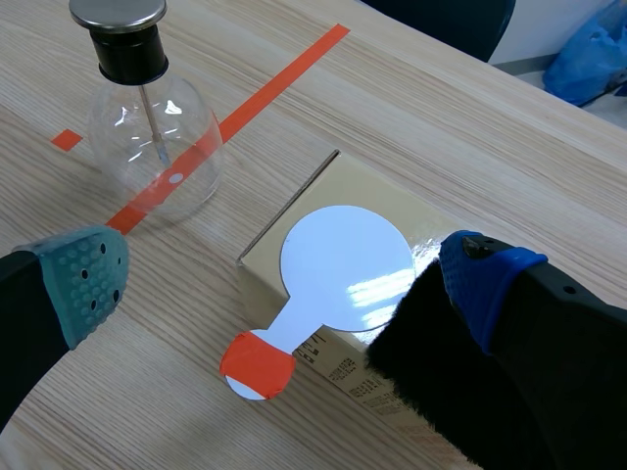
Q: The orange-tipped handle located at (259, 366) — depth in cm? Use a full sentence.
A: Looking through the camera, the orange-tipped handle located at (259, 366) is about 17.0 cm away.
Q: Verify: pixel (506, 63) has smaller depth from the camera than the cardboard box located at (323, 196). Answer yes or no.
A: No
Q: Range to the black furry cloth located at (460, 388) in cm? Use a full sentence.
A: The range from the camera to the black furry cloth located at (460, 388) is 16.7 cm.
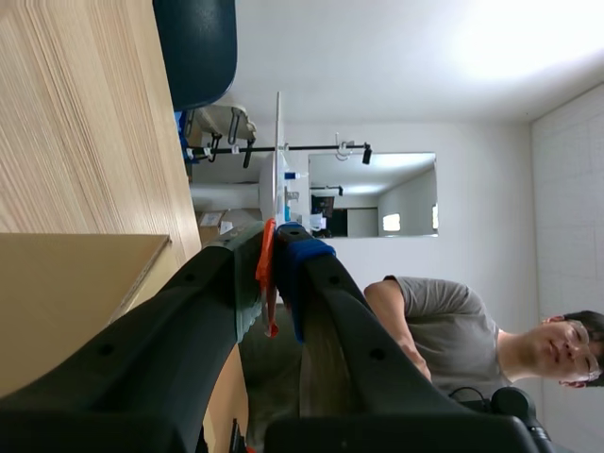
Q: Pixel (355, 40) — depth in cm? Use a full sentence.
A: Looking through the camera, pixel (355, 40) is about 150.7 cm away.
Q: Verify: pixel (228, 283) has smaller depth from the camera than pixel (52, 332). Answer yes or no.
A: Yes
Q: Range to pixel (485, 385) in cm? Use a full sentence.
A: The range from the camera to pixel (485, 385) is 103.3 cm.
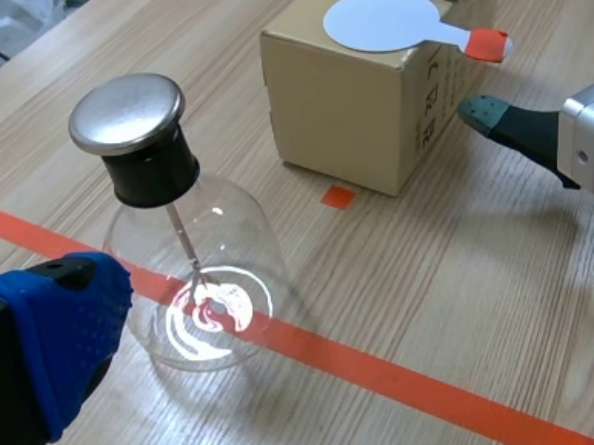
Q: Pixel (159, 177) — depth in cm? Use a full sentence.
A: Looking through the camera, pixel (159, 177) is about 26.7 cm away.
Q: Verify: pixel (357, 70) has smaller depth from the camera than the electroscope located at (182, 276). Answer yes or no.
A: No
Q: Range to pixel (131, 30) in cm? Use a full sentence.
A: The range from the camera to pixel (131, 30) is 62.0 cm.
